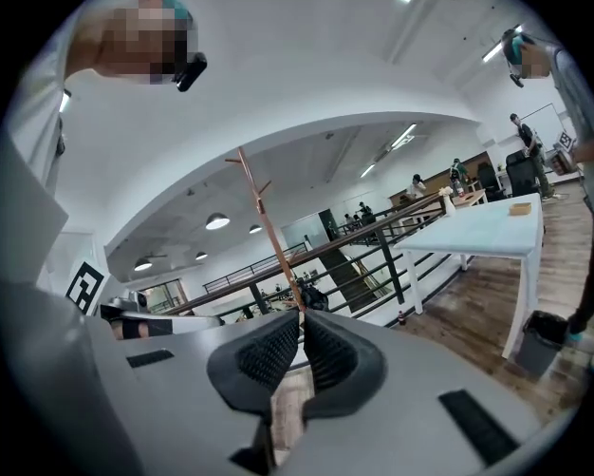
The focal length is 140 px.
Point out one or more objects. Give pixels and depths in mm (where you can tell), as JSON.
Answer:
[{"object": "coat stand", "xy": [270, 235]}, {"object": "umbrella", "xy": [313, 296], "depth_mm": 698}]

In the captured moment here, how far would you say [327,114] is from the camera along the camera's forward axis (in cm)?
125.3

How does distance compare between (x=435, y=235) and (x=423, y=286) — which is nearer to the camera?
(x=435, y=235)

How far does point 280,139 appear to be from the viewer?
4.470 feet

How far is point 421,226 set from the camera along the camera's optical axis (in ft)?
4.65

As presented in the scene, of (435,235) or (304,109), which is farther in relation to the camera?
(304,109)

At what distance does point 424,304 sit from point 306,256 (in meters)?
1.37

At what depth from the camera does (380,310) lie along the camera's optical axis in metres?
1.29

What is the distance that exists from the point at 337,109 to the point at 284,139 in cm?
70.7

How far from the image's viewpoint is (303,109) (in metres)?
1.25

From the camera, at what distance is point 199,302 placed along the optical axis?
1240mm

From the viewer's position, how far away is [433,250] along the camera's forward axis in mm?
730

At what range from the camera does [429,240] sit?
0.81 m

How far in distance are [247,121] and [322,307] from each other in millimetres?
1808

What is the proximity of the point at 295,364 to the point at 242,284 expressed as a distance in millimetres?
931

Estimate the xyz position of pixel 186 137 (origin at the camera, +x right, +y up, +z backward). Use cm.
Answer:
(-127.1, 114.3, -120.3)

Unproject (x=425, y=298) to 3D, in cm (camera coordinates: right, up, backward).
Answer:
(132.0, -63.1, -108.7)
